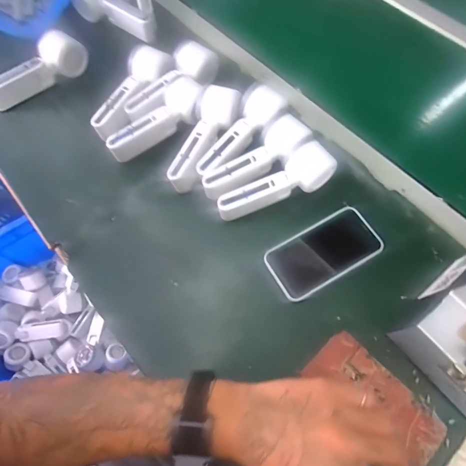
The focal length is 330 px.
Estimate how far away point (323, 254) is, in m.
0.420
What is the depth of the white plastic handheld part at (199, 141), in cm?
46.3
